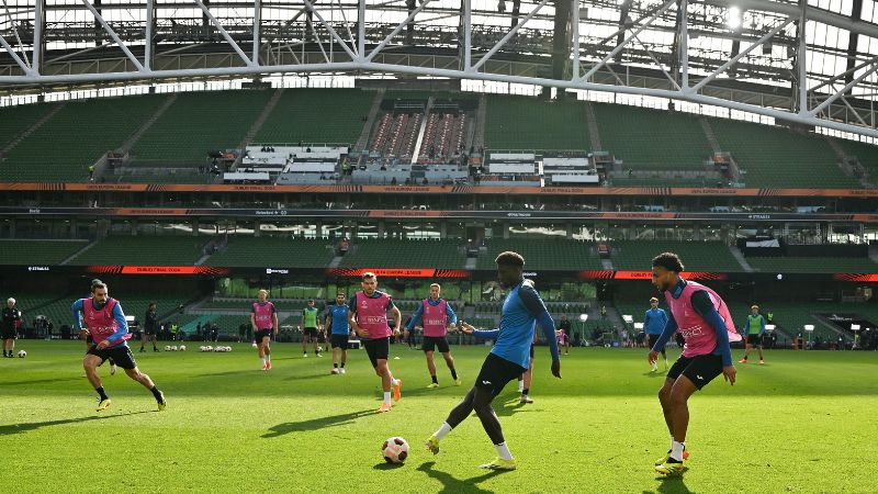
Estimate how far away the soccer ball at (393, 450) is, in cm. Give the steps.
Edges: (381, 449), (409, 449)
Physical span ≈ 29.8 cm
Span in the image = 409 − 381 = 28 px
Focal length ≈ 840 px
Distance = focal length × physical span ÷ span in the image = 840 × 29.8 ÷ 28 = 894.0 cm
